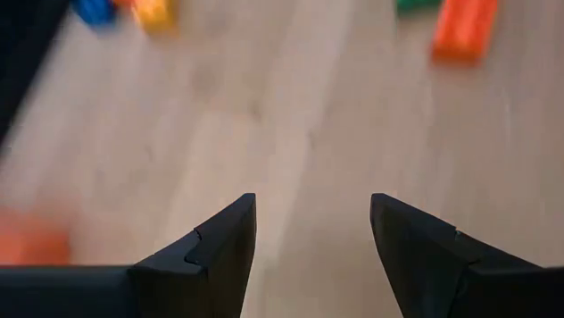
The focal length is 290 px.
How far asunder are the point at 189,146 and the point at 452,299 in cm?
21.2

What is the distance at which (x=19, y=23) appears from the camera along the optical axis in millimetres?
290

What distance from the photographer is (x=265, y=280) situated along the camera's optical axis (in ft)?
0.635

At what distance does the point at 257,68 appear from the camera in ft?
0.791

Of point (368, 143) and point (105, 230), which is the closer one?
point (368, 143)

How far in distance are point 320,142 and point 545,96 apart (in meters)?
0.148

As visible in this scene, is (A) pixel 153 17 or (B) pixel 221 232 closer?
(B) pixel 221 232

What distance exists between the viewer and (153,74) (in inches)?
10.47

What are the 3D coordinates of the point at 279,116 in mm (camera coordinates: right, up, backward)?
(-2, 33, -224)

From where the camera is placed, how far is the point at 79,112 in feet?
0.901

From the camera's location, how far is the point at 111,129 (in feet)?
0.854

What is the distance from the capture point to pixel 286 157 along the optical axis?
8.42 inches

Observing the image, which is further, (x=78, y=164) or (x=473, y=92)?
(x=78, y=164)

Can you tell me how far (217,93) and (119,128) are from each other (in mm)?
96

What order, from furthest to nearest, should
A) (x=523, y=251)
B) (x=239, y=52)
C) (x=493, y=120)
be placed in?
(x=239, y=52) > (x=493, y=120) > (x=523, y=251)

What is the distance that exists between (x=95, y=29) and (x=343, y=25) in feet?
0.835

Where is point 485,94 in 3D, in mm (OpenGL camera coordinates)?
(137, 44, -192)

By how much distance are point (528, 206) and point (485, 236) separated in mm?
31

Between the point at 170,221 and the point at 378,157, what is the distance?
16.1 cm

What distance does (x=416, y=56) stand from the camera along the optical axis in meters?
0.211

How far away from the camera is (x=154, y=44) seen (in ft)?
0.905

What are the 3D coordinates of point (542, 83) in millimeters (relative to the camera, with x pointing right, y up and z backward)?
(170, 49, -186)

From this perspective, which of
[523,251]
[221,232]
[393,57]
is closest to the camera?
[221,232]
